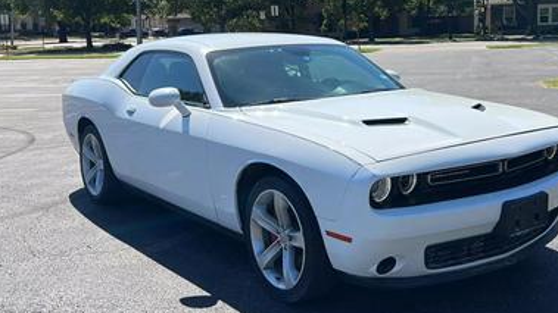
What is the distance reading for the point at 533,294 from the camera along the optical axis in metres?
4.02

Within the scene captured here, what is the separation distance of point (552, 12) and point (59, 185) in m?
61.9

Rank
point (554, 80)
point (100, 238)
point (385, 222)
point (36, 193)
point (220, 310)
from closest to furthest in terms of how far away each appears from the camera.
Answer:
1. point (385, 222)
2. point (220, 310)
3. point (100, 238)
4. point (36, 193)
5. point (554, 80)

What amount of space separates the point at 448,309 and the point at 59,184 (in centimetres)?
490

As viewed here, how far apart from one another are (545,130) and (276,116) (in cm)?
159

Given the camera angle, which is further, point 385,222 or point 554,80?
point 554,80

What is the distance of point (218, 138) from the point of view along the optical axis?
14.4 ft

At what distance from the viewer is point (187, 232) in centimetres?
565

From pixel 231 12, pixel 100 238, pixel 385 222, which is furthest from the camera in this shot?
pixel 231 12

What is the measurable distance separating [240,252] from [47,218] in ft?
6.82

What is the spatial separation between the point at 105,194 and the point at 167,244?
123 centimetres

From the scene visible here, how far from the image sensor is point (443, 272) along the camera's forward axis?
11.7 feet

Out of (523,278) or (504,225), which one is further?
(523,278)

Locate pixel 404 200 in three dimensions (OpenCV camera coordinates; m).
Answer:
(0.62, 0.22, 3.46)

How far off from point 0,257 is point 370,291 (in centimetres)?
274

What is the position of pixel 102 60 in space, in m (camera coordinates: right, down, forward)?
(-9.57, -5.24, 39.05)

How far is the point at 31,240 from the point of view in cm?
566

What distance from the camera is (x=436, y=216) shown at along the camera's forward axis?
341 cm

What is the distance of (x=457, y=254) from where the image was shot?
3.60 metres

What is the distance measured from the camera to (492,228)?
3577 mm

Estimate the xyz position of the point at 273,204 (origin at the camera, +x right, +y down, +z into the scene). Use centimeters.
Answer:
(-3, 28, 411)

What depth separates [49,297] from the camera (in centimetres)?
446

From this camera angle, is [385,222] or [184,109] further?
[184,109]
